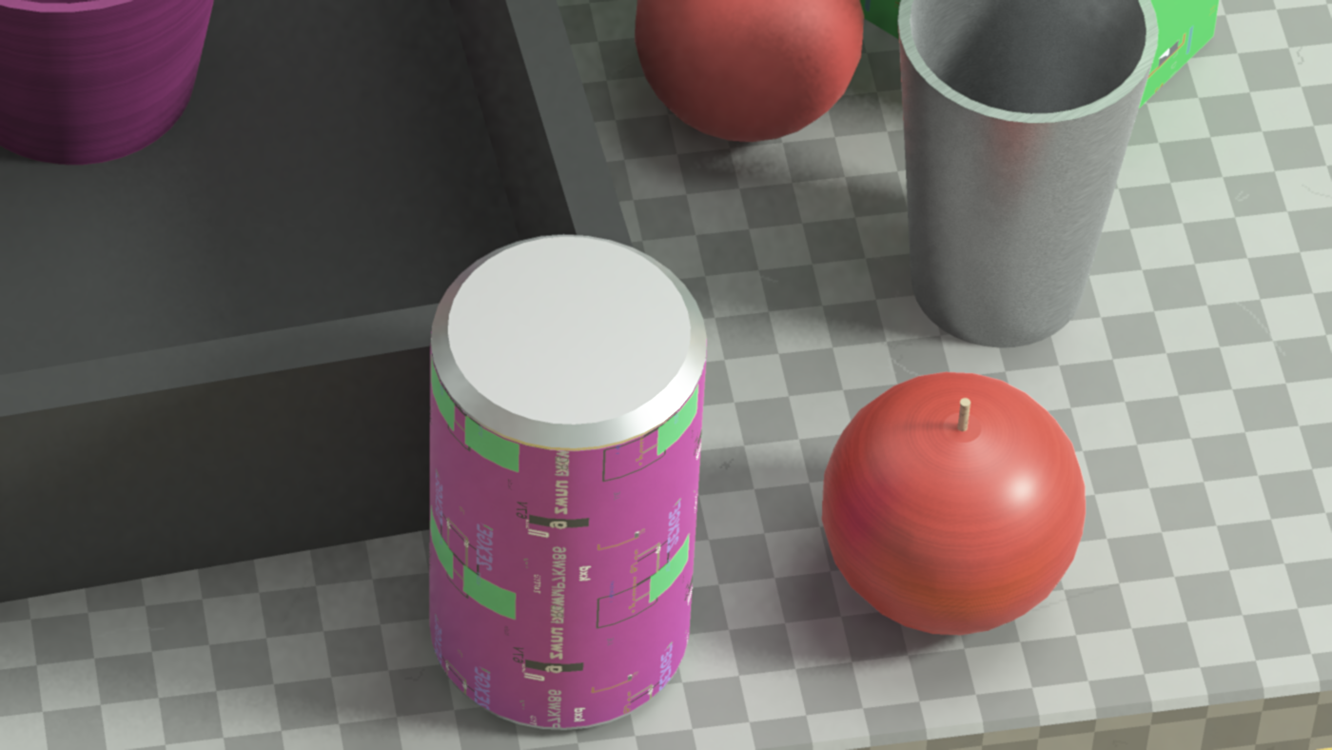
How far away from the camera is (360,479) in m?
1.48

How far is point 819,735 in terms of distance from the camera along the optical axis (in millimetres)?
1468

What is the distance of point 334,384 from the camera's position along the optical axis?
1449mm

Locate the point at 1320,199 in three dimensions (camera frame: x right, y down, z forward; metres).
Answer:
(0.178, -0.048, 1.586)

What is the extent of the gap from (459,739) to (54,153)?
0.22 metres

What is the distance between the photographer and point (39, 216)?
5.128ft

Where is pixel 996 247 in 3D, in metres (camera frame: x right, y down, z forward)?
(0.086, -0.033, 1.511)

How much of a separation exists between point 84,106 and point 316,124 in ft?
0.23

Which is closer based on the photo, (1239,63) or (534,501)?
(534,501)

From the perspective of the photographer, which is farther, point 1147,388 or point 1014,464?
point 1147,388

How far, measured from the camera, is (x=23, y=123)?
156.0 centimetres

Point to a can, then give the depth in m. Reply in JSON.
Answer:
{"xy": [564, 479], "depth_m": 1.382}

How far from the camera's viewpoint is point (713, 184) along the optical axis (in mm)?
1582

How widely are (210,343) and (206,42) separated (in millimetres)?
181

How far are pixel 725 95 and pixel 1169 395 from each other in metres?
0.14

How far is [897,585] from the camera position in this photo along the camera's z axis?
1.45m

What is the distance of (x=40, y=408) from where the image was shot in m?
1.43

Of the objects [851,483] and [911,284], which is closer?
[851,483]
